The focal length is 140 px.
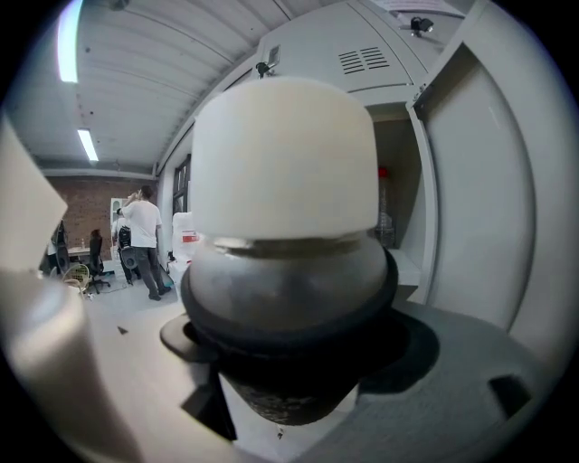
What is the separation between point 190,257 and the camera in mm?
1053

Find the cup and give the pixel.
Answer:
(285,163)

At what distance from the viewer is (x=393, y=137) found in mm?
173

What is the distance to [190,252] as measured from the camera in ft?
3.450

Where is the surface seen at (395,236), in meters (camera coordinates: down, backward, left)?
(0.021, -0.326, -0.286)

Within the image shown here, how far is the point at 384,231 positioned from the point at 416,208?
19.8 cm

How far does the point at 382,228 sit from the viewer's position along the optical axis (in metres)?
0.363

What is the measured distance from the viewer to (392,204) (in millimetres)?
341

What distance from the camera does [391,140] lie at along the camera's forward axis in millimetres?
188

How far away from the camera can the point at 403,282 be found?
0.158m

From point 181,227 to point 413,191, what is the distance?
142.2 centimetres

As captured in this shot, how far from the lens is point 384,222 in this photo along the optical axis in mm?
364

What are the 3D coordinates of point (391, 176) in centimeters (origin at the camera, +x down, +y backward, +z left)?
(-15.0, -33.0, -28.5)
